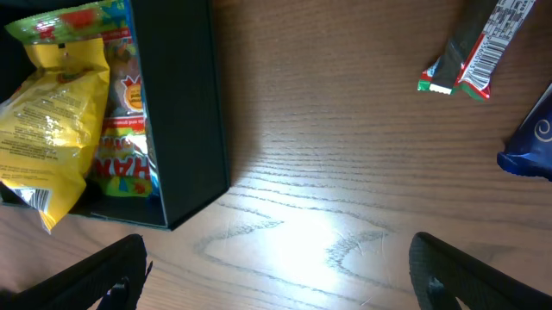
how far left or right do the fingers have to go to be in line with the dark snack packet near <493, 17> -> Right 0.112 m
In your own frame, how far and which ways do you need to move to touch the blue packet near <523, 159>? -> Right 0.144 m; up 0.002 m; forward 0.073 m
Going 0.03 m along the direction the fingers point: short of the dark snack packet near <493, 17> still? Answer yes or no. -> Yes
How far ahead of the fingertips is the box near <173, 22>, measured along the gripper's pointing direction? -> About 0.131 m
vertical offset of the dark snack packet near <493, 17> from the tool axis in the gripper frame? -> Up 0.076 m
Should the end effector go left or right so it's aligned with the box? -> Left
